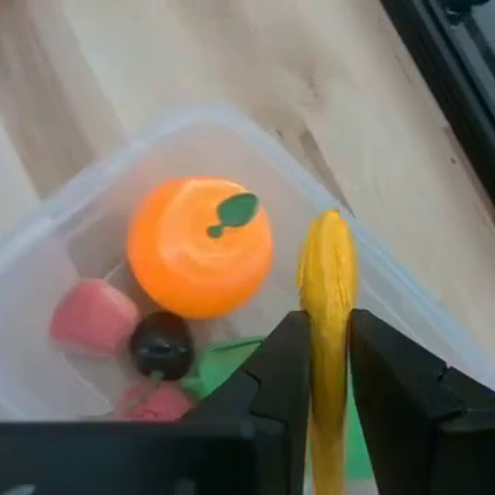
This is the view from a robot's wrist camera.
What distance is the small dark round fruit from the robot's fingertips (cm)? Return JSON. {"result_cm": 7.5}
